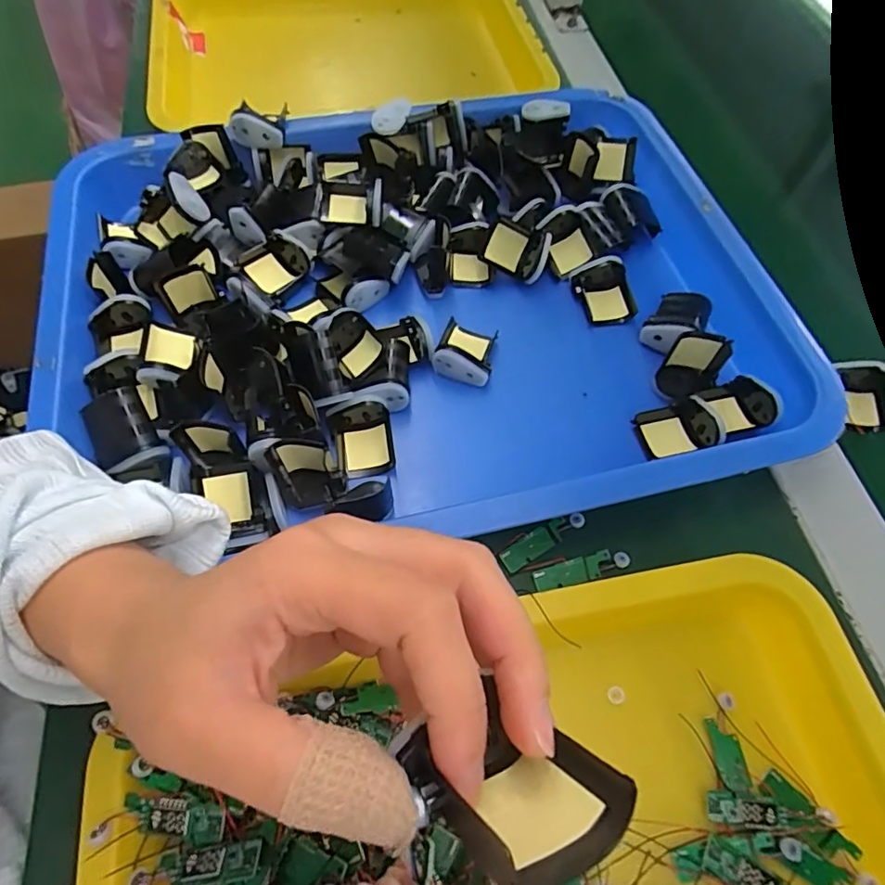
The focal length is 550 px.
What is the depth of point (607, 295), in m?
0.36
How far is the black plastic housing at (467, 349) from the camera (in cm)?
35.0
